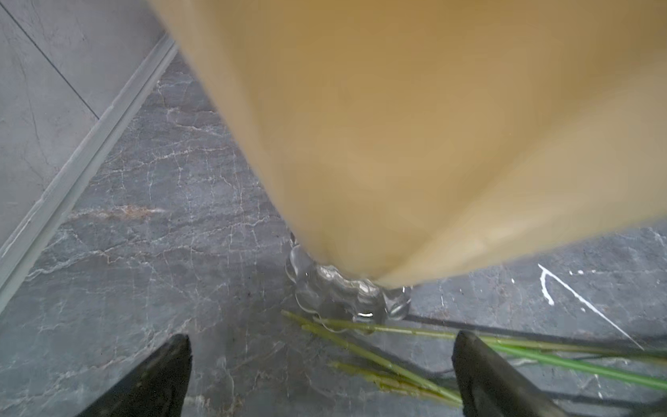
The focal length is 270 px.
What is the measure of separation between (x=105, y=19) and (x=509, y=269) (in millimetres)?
451

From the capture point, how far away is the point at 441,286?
186 millimetres

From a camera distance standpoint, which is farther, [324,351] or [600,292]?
[600,292]

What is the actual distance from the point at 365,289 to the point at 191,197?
14.6cm

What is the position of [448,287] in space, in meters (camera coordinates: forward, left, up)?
(0.185, -0.077, -0.050)

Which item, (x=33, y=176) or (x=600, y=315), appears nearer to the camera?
(x=600, y=315)

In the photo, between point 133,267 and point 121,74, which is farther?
point 121,74

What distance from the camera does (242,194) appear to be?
0.685 feet

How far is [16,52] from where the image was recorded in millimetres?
210

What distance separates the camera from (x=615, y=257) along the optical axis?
205 millimetres

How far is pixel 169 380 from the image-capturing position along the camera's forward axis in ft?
0.274

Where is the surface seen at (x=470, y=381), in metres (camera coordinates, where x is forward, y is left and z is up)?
(0.090, -0.044, -0.052)

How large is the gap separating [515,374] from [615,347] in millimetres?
163

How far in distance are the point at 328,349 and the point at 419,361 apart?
55 millimetres

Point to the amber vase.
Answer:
[416, 117]

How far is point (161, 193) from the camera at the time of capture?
0.205 metres

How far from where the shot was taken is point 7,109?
21.1 cm

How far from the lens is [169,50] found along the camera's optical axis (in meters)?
0.290
